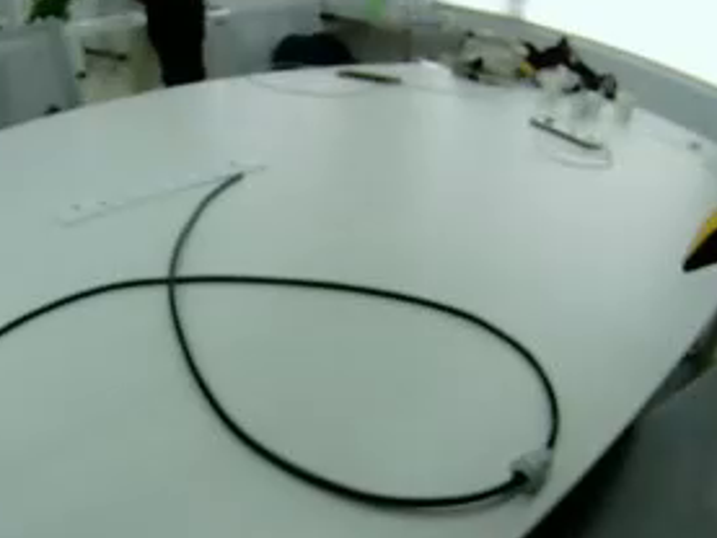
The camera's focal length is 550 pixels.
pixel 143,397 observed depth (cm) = 36
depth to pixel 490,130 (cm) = 107
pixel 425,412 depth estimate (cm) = 38
